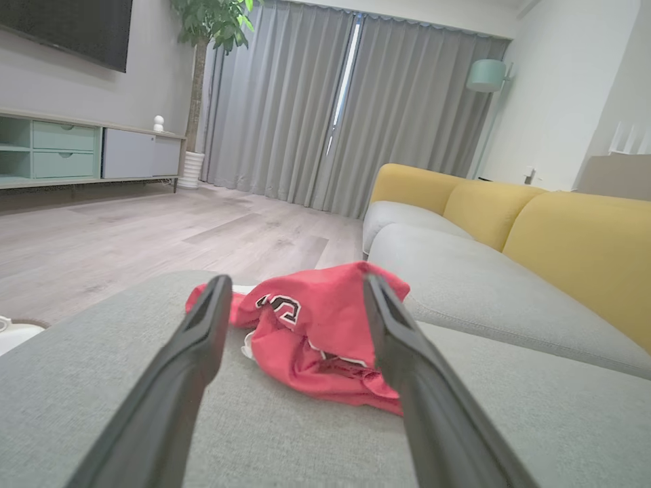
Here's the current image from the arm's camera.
(1) What is the distance between the camera and point [26, 276]? Give it in centimetres. Digits only.
Solution: 101
(2) Camera-to-point [582, 431] range? Give it in centimetres. Digits only.
Solution: 32
(3) Estimate depth: point [473, 23]. Give it in centimetres. Digits only.
Solution: 321
(4) Depth-wise, which is further back, point [449, 394] or point [557, 104]?
Solution: point [557, 104]
